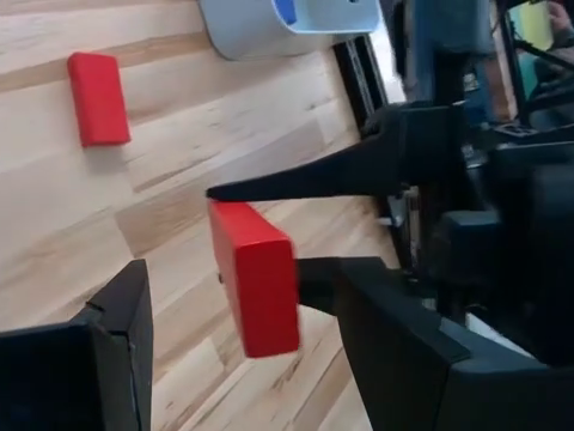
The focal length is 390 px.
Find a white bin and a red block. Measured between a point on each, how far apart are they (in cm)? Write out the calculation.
White bin: pixel (252, 34), depth ~ 32.4 cm
Red block: pixel (92, 67), depth ~ 25.8 cm
Offset across the image ~ 12.2 cm
Depth offset = 32.4 - 25.8 = 6.6 cm
Straight-line distance = sqrt(offset across the image**2 + depth offset**2) = sqrt(12.2**2 + 6.6**2) = 13.9 cm
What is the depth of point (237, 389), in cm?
33.9
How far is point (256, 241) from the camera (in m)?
0.11
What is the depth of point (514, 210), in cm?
13.8
